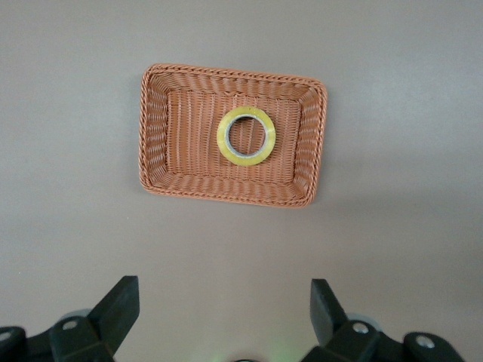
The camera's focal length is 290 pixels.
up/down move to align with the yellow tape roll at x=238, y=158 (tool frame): 8 centimetres up
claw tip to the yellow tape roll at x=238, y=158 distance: 42 centimetres
